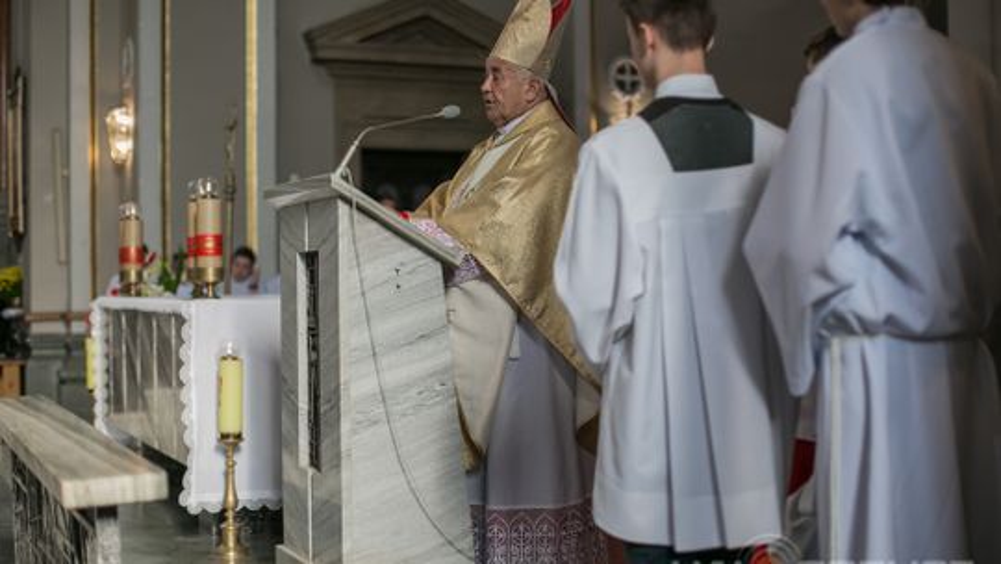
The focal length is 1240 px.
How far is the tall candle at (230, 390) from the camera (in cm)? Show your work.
Opposite edges: (230, 353), (230, 436)
Physical size across the line of sight: about 25.7 cm
Size in the image = 436 - 353 = 83 px
Depth = focal length * physical size / size in the image = 1240 * 25.7 / 83 = 384.0 cm
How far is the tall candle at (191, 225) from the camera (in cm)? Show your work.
Opposite edges: (192, 180), (190, 281)
Physical size across the line of sight: about 39.4 cm
Size in the image = sqrt((192 - 190)^2 + (281 - 180)^2) = 101 px
Depth = focal length * physical size / size in the image = 1240 * 39.4 / 101 = 483.7 cm
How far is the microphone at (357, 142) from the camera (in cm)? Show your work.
Opposite edges: (332, 173), (457, 104)
Physical size across the line of sight: about 35.0 cm
Size in the image = sqrt((457 - 332)^2 + (173 - 104)^2) = 143 px
Depth = focal length * physical size / size in the image = 1240 * 35.0 / 143 = 303.5 cm
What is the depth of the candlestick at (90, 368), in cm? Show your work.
Opposite edges: (90, 336), (90, 391)
Physical size across the line of sight: about 26.6 cm
Size in the image = 391 - 336 = 55 px
Depth = focal length * physical size / size in the image = 1240 * 26.6 / 55 = 599.7 cm
